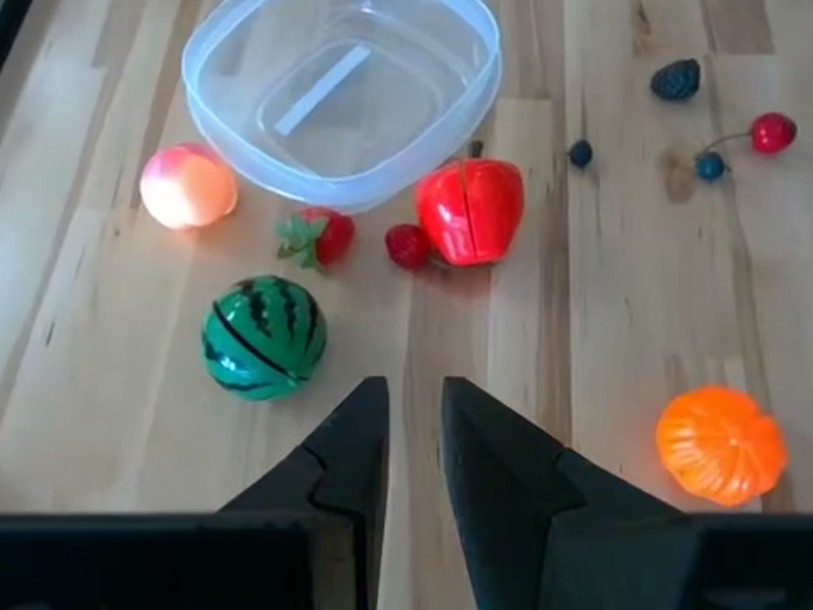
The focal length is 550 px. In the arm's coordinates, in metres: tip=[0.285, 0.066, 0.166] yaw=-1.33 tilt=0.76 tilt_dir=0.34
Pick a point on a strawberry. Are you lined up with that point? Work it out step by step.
Strawberry: at (315, 231)
Where the gripper would land if lowered straight down: (432, 489)
Gap right in the image ≈ -0.058 m
Gap up in the image ≈ 0.133 m
Image right, in the arm's axes = (cos(yaw), sin(yaw)) = (cos(-1.33), sin(-1.33)) = (0.238, -0.971)
Image up, in the arm's axes = (-sin(yaw), cos(yaw)) = (0.971, 0.238)
Move = gap right * image right + gap up * image up = -0.058 * (0.238, -0.971) + 0.133 * (0.971, 0.238) = (0.115, 0.088) m
Target = tip + move = (0.285, 0.066) + (0.115, 0.088) = (0.400, 0.154) m
Distance to move = sqrt(0.115^2 + 0.088^2) = 0.145 m
Lined up (within 0.02 m)? 0.145 >= 0.02, so no
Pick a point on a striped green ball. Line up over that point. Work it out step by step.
Striped green ball: at (263, 329)
Where the gripper would land if lowered straight down: (432, 489)
Gap right in the image ≈ -0.074 m
Gap up in the image ≈ 0.065 m
Image right, in the arm's axes = (cos(yaw), sin(yaw)) = (cos(-1.33), sin(-1.33)) = (0.238, -0.971)
Image up, in the arm's axes = (-sin(yaw), cos(yaw)) = (0.971, 0.238)
Move = gap right * image right + gap up * image up = -0.074 * (0.238, -0.971) + 0.065 * (0.971, 0.238) = (0.046, 0.087) m
Target = tip + move = (0.285, 0.066) + (0.046, 0.087) = (0.331, 0.153) m
Distance to move = sqrt(0.046^2 + 0.087^2) = 0.098 m
Lined up before moving (within 0.02 m)? 0.098 >= 0.02, so no
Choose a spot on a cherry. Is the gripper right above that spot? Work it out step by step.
Cherry: at (771, 126)
Where the gripper would land if lowered straight down: (432, 489)
Gap right in the image ≈ 0.203 m
Gap up in the image ≈ 0.195 m
Image right, in the arm's axes = (cos(yaw), sin(yaw)) = (cos(-1.33), sin(-1.33)) = (0.238, -0.971)
Image up, in the arm's axes = (-sin(yaw), cos(yaw)) = (0.971, 0.238)
Move = gap right * image right + gap up * image up = 0.203 * (0.238, -0.971) + 0.195 * (0.971, 0.238) = (0.238, -0.151) m
Target = tip + move = (0.285, 0.066) + (0.238, -0.151) = (0.523, -0.085) m
Distance to move = sqrt(0.238^2 + (-0.151)^2) = 0.282 m
Lined up (within 0.02 m)? 0.282 >= 0.02, so no
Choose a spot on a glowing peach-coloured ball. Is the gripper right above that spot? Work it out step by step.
Glowing peach-coloured ball: at (188, 180)
Where the gripper would land if lowered straight down: (432, 489)
Gap right in the image ≈ -0.129 m
Gap up in the image ≈ 0.162 m
Image right, in the arm's axes = (cos(yaw), sin(yaw)) = (cos(-1.33), sin(-1.33)) = (0.238, -0.971)
Image up, in the arm's axes = (-sin(yaw), cos(yaw)) = (0.971, 0.238)
Move = gap right * image right + gap up * image up = -0.129 * (0.238, -0.971) + 0.162 * (0.971, 0.238) = (0.127, 0.164) m
Target = tip + move = (0.285, 0.066) + (0.127, 0.164) = (0.412, 0.230) m
Distance to move = sqrt(0.127^2 + 0.164^2) = 0.207 m
Lined up (within 0.02 m)? 0.207 >= 0.02, so no
